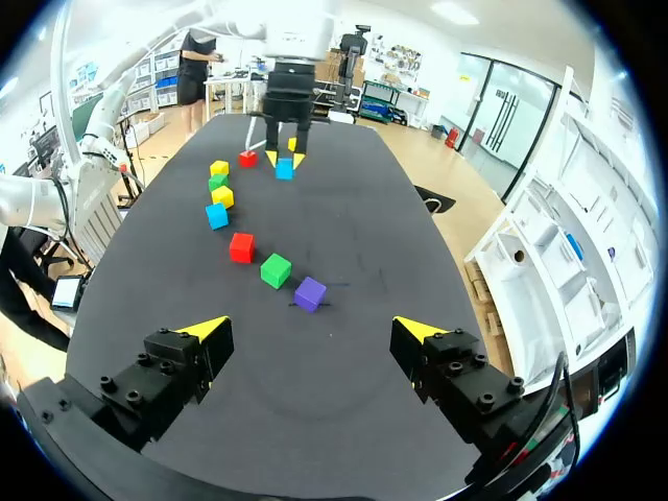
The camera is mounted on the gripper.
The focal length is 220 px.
Q: Pick the nearer of pixel (167, 270) and pixel (352, 113).
A: pixel (167, 270)
Q: Pick the nearer of pixel (175, 134) and pixel (205, 299).
A: pixel (205, 299)
Q: Pick the nearer of pixel (290, 372) and pixel (448, 240).
A: pixel (290, 372)
Q: distance pixel (175, 134) and pixel (167, 270)
[mm] A rough figure will do. Leave out the unit.
A: 3151
